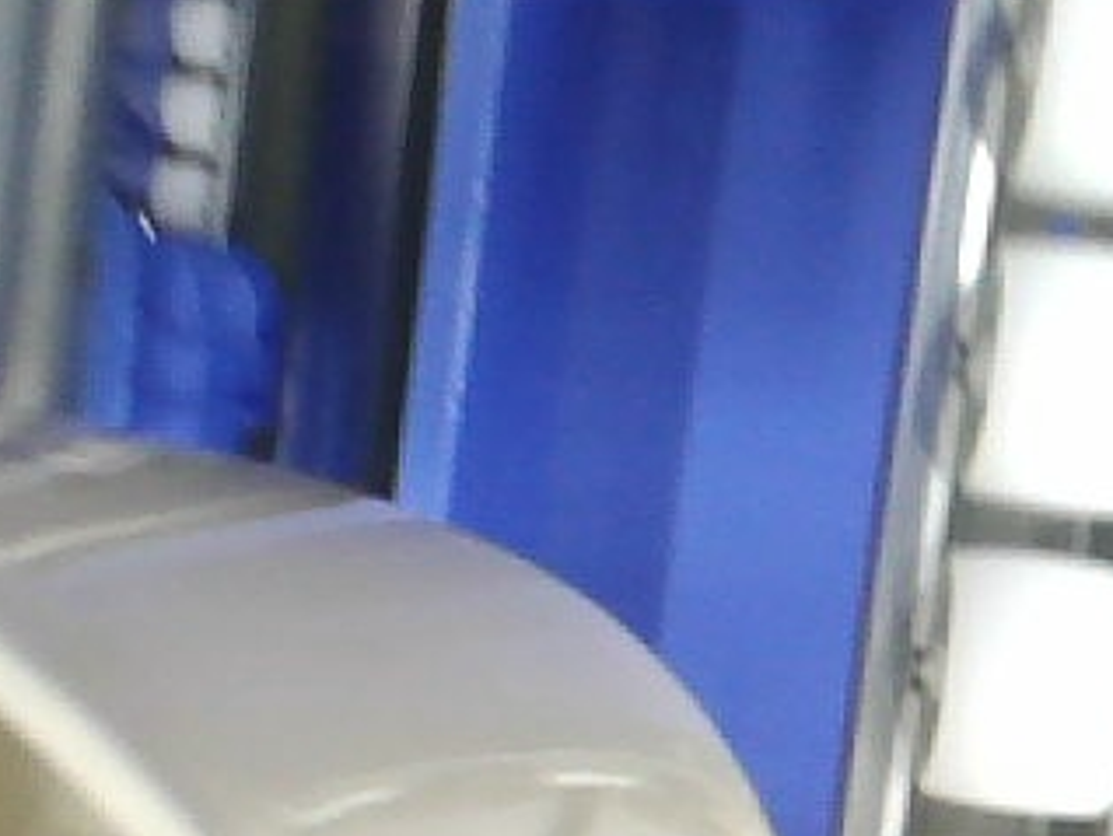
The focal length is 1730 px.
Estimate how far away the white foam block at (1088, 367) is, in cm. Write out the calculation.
Physical size ≈ 3.2 cm
Endpoints: (1064, 511), (1109, 246)
Apparent size = √((1109 - 1064)² + (511 - 246)²) = 269 px
Distance from the camera = focal length × physical size / apparent size = 1730 × 3.2 / 269 = 20.6 cm
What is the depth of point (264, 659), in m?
0.093
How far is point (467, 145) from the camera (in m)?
0.544
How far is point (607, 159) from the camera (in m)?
0.739
